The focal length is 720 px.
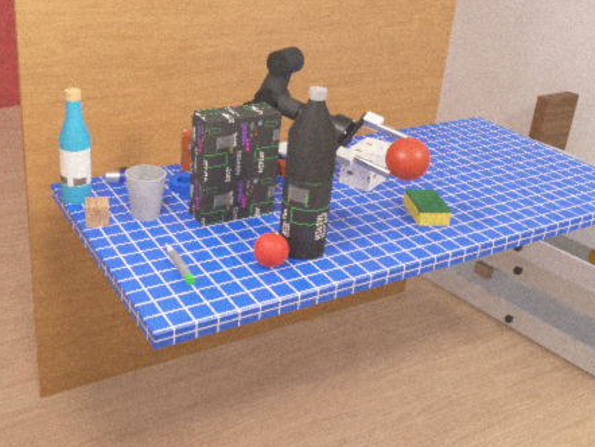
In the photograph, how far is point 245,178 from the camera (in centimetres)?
139.3

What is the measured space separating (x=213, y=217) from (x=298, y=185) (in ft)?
0.74

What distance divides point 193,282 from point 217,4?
2.663ft

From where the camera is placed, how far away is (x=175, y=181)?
1.52 metres

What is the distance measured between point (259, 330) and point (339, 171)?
79.3cm

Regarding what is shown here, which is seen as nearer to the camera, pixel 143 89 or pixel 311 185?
pixel 311 185

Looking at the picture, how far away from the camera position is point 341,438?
195.1cm

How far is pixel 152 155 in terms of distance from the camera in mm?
1802

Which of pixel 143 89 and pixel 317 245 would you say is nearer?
pixel 317 245

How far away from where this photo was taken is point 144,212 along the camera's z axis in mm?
1372

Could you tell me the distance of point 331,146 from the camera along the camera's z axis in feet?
4.02

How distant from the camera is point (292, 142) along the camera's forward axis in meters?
1.23

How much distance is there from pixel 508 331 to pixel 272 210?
1300 millimetres

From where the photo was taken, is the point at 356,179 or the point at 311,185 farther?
the point at 356,179

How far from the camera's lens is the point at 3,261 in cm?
251.6

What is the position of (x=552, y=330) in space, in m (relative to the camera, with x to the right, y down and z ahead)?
(0.793, 0.330, 2.344)

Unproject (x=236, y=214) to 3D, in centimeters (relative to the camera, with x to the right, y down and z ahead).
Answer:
(-12.2, -1.8, 142.1)
